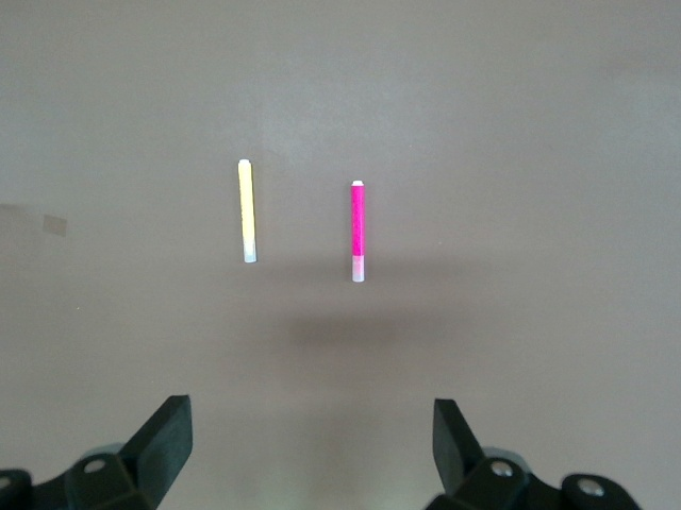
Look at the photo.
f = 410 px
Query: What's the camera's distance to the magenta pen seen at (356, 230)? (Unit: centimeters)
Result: 54.4 cm, roughly.
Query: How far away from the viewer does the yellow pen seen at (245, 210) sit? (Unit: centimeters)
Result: The yellow pen seen at (245, 210) sits about 53.3 cm away.
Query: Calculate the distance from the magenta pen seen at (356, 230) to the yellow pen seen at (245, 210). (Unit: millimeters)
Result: Around 147 mm, point to point.
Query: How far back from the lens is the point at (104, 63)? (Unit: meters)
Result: It's 0.507 m away.
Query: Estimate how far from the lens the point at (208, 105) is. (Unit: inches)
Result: The camera is 20.4 in from the point at (208, 105).
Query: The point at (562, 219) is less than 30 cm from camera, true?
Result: Nope
